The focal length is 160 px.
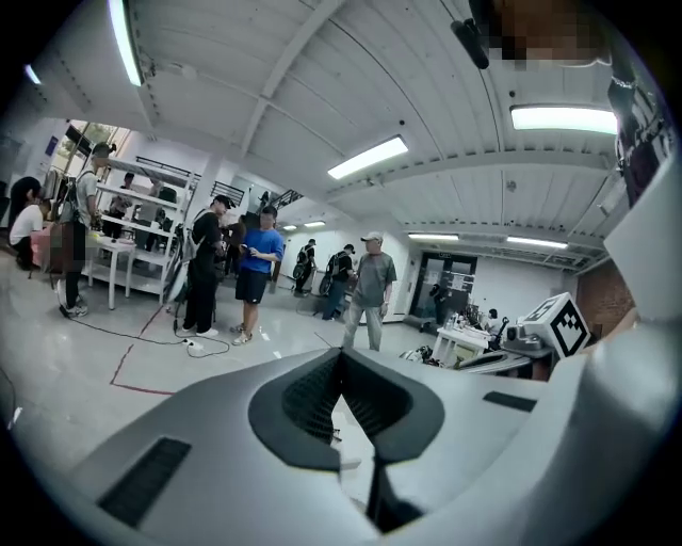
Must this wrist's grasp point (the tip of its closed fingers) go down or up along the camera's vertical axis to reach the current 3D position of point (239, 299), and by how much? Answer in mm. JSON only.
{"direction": "down", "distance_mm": 286}

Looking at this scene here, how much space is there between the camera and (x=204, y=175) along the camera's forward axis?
6.806 feet

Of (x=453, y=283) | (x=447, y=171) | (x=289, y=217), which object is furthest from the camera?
(x=289, y=217)

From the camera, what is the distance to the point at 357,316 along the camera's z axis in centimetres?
202.9

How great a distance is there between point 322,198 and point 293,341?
306.5 centimetres

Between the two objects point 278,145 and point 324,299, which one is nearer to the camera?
point 278,145

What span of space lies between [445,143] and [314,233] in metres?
4.675

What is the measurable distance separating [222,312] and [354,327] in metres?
2.088

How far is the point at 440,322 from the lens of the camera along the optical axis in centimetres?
447.4

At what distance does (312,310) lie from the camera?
3889 mm

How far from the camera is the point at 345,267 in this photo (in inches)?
130.44

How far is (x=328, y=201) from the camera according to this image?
3.476 metres

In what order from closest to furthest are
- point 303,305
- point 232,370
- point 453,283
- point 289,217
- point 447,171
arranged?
point 232,370 → point 447,171 → point 303,305 → point 453,283 → point 289,217

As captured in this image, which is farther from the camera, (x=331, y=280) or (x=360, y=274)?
(x=331, y=280)

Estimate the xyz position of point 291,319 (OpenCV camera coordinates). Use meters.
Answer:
(-0.914, 0.950, 2.978)

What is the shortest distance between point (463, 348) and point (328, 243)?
14.863 ft

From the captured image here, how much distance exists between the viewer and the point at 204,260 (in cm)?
133.6

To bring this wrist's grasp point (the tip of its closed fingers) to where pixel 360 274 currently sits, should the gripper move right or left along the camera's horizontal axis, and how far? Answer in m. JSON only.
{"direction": "right", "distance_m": 0.273}

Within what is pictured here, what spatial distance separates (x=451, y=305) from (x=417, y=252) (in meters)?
2.020

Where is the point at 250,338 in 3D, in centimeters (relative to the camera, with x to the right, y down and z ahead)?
(-108.4, 84.4, 175.9)

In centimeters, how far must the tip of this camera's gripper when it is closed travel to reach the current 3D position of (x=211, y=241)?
176.6

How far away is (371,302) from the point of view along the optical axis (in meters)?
1.906

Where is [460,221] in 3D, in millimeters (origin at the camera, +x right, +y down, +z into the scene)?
(2694, -1089, 2954)

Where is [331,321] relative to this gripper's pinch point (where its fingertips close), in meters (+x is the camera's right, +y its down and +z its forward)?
(-0.157, 1.100, 3.417)

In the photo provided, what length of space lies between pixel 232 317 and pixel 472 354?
4597 millimetres

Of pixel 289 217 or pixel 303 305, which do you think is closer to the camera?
pixel 303 305

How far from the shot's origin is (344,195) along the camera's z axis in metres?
3.096
